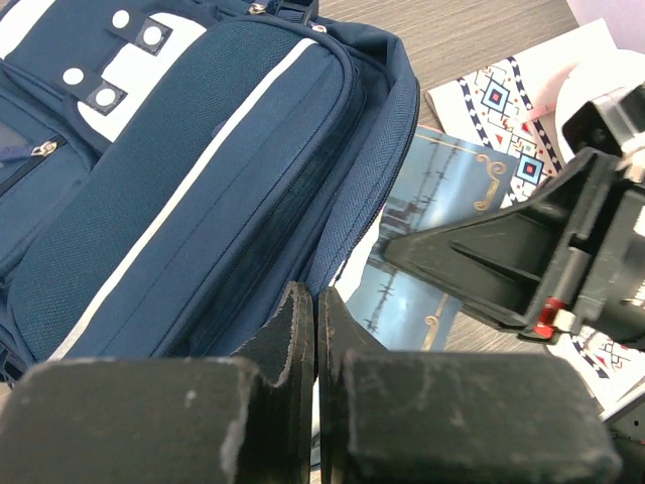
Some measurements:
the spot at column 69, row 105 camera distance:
32.0 centimeters
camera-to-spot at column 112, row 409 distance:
3.2 centimeters
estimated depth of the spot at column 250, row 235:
16.9 centimeters
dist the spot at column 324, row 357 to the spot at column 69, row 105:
34.5 centimeters
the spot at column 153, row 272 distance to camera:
17.5 centimeters
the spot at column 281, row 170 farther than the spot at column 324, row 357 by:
9.1 centimeters
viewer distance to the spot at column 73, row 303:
18.6 centimeters
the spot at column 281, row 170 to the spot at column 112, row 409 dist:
14.8 centimeters
